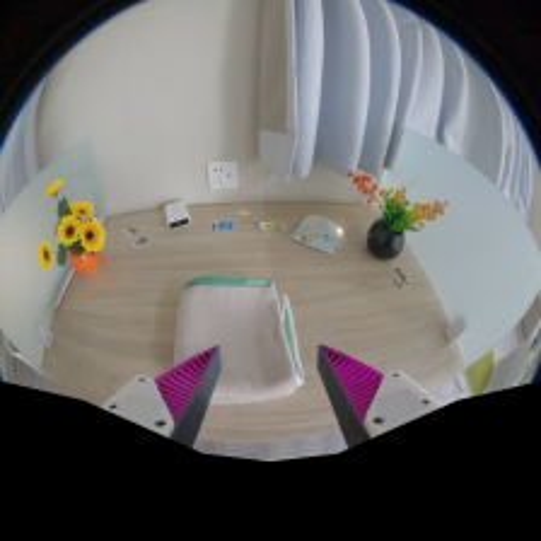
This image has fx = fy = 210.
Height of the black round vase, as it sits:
8 centimeters.
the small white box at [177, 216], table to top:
3 centimeters.
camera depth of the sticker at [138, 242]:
49 centimeters.
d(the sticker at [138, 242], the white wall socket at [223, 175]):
31 centimeters.
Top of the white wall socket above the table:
13 centimeters.
